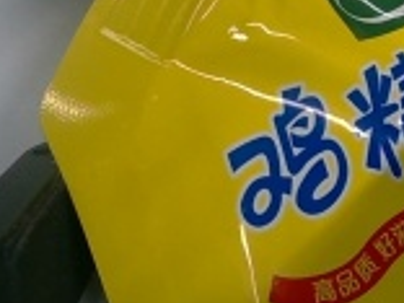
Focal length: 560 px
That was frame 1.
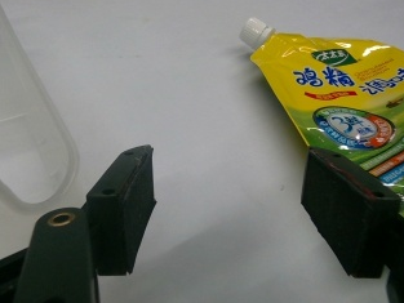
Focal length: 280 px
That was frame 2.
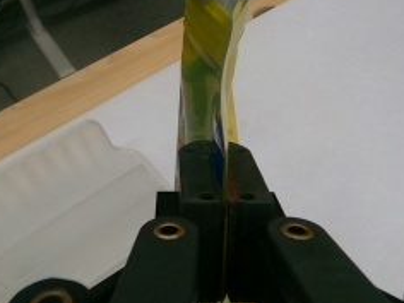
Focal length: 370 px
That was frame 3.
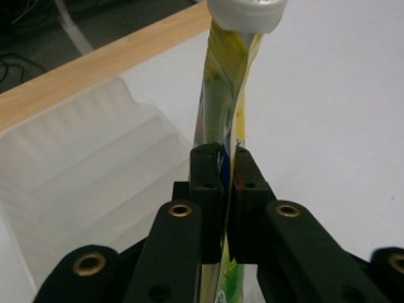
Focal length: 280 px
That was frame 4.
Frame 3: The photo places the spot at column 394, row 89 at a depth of 39 cm.
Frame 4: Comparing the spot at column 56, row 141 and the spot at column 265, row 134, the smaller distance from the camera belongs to the spot at column 56, row 141.
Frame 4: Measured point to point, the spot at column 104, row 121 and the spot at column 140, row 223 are 10 cm apart.
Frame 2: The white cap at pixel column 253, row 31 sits 22 cm from the camera.
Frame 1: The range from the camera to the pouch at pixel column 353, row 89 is 11 cm.
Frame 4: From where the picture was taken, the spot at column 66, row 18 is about 142 cm away.
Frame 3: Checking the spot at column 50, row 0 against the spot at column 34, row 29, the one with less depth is the spot at column 34, row 29.
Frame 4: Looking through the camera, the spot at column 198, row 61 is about 38 cm away.
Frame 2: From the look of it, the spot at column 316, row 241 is 13 cm from the camera.
